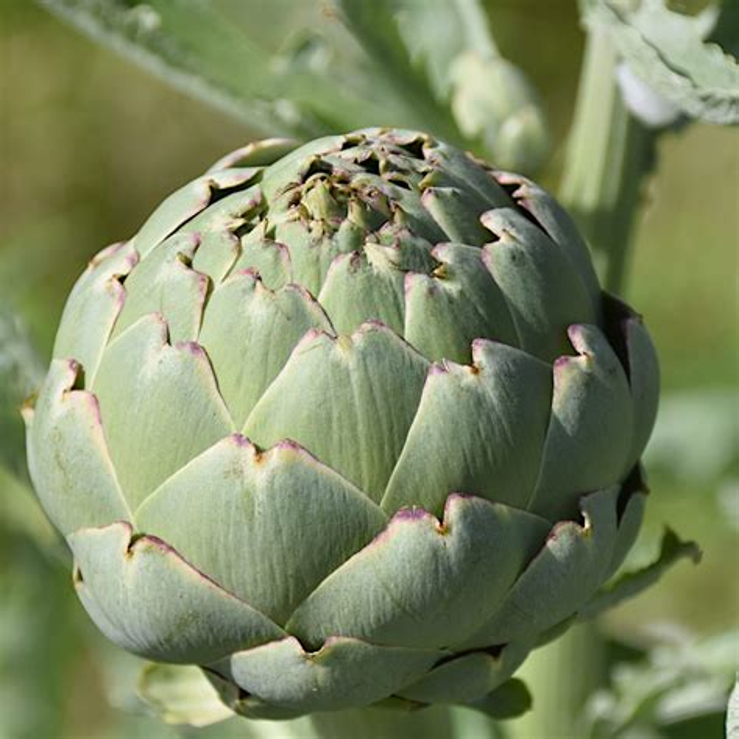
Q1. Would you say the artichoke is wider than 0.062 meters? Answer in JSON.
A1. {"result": true}

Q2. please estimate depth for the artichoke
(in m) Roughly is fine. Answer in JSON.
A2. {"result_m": 0.37}

